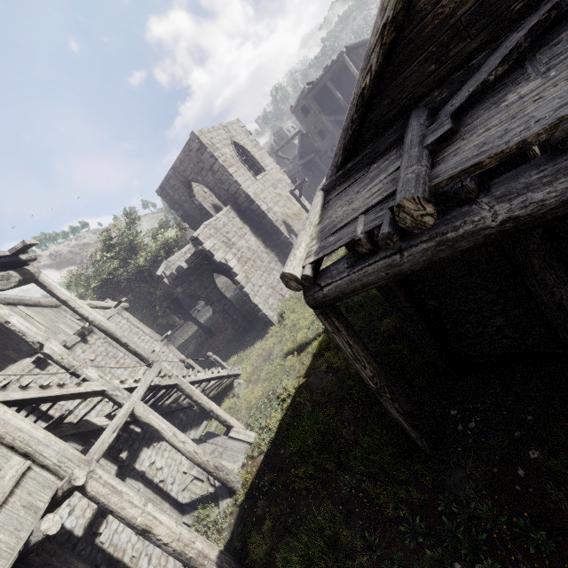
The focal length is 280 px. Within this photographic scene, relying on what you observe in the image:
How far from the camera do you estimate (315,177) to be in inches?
1321

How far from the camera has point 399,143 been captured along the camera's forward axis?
4461 millimetres

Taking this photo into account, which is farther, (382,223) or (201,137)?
(201,137)

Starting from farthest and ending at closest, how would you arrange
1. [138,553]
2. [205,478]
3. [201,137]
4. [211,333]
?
[211,333]
[201,137]
[205,478]
[138,553]

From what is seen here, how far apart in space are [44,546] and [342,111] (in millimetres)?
35351

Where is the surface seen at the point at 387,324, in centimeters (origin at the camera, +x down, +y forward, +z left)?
(142, 1001, -364)

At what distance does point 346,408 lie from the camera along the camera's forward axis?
8.38 metres

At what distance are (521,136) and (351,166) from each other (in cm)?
308

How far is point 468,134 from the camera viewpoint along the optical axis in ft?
10.2

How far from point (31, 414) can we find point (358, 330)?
10.3 meters

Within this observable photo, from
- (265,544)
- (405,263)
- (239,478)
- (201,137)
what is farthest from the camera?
(201,137)

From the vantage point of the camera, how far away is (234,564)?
22.3ft

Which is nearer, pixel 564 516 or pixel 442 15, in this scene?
pixel 442 15

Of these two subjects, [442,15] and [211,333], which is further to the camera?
[211,333]

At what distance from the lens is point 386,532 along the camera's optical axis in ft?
17.5

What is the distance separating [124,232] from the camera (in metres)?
18.8

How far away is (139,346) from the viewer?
1034cm

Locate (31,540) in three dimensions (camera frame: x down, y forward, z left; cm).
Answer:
(418, 464, 412)

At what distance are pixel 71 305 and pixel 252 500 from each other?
27.7 feet

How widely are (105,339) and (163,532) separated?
8.71 m

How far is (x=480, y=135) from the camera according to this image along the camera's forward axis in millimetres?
2934

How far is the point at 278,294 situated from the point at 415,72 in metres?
14.8

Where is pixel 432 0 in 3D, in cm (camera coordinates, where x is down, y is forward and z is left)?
(-346, 346, -181)
